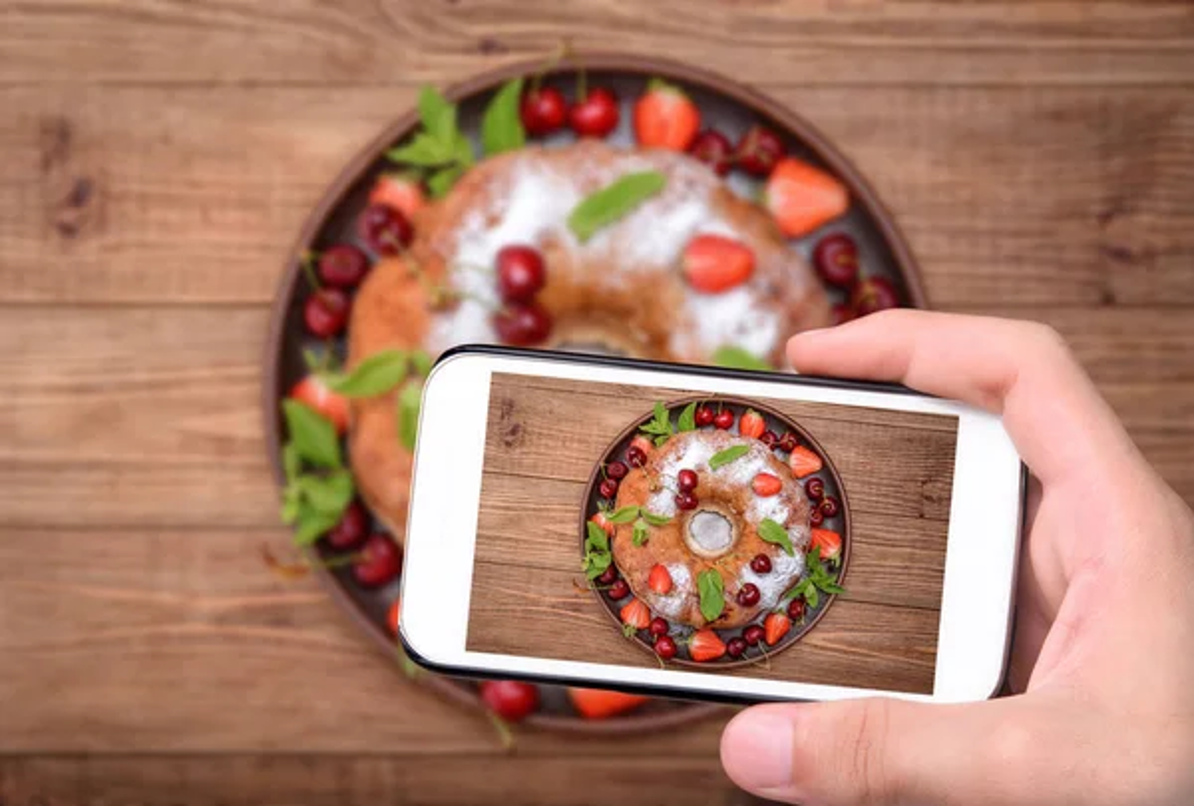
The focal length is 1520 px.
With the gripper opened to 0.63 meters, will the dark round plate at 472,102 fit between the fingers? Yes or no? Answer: yes
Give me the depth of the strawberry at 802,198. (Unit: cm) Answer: 69.4 centimeters
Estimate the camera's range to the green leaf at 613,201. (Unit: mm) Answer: 653 millimeters
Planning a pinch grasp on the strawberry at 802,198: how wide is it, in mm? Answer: 33 millimeters
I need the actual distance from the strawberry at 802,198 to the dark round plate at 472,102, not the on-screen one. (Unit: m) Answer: 0.157 meters
